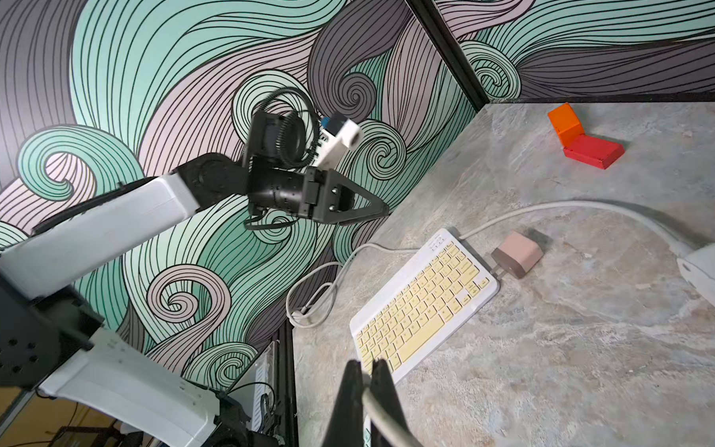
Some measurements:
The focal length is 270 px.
Prompt: Camera-to-surface at (x=391, y=326) range (inches)? Use a full sentence.
Response: The surface at (x=391, y=326) appears at a camera distance of 17.3 in.

Prompt: I want to know how far the surface at (x=677, y=374) is from the camera. (Unit: inches) Use a full sentence.
Response: The estimated depth of the surface at (x=677, y=374) from the camera is 7.9 in.

Prompt: Now determine: the surface at (x=326, y=390) or the surface at (x=375, y=236), which is farther from the camera? Use a full sentence.
Response: Of the pair the surface at (x=326, y=390) and the surface at (x=375, y=236), the one farther out is the surface at (x=375, y=236).

